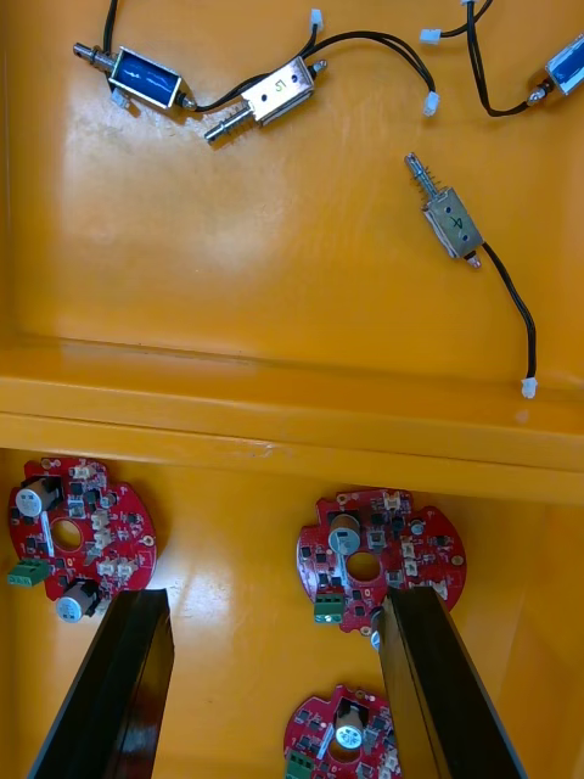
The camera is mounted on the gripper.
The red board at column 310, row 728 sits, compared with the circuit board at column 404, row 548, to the left in the photo.
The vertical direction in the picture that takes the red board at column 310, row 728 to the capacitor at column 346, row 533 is up.
